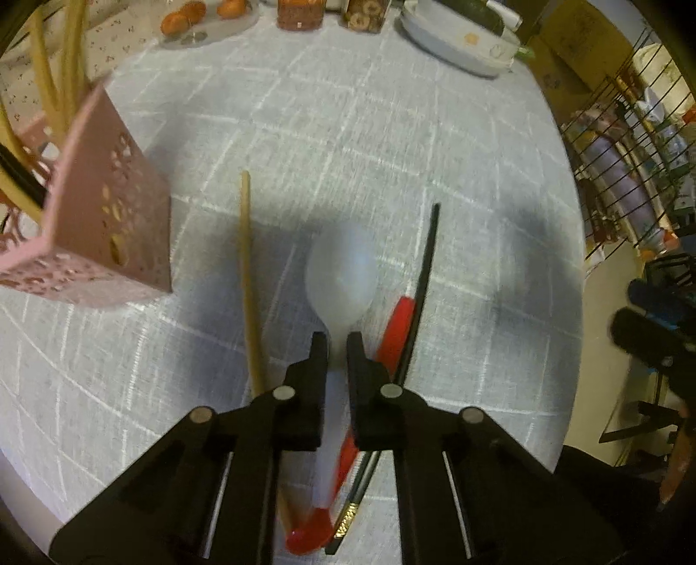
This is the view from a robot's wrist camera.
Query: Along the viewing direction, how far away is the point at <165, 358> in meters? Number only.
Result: 0.124
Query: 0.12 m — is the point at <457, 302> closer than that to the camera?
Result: no
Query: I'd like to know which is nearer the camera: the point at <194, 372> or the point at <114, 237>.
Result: point at <114, 237>
